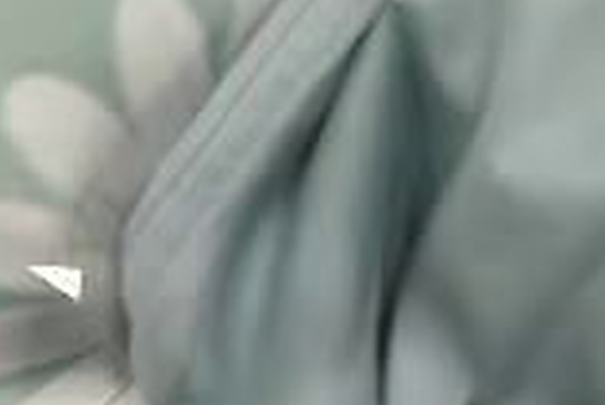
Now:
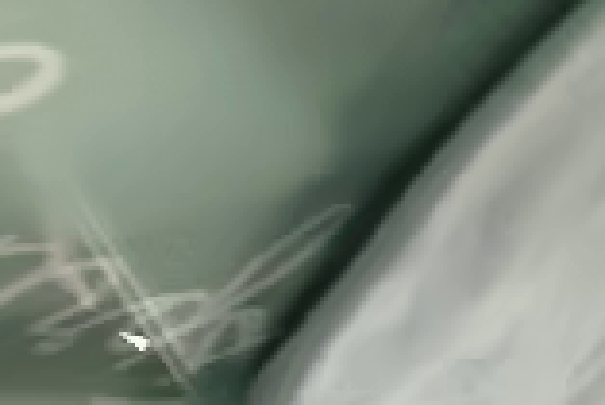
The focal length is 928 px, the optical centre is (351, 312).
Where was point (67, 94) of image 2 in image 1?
out of view
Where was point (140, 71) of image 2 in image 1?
out of view
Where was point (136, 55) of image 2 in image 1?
out of view
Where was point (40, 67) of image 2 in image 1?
out of view
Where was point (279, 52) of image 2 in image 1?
out of view
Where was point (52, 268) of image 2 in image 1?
out of view
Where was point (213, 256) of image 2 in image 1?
out of view
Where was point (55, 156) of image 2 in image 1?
out of view
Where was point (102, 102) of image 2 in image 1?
out of view
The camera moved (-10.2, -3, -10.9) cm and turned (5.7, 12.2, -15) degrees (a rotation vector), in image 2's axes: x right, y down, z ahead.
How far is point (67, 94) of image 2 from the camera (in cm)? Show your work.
Match in image 1: out of view, so can't triangulate
Depth by eye ≈ 11.4 cm
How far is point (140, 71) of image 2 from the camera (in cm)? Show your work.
Match in image 1: out of view, so can't triangulate
Depth by eye ≈ 11.8 cm
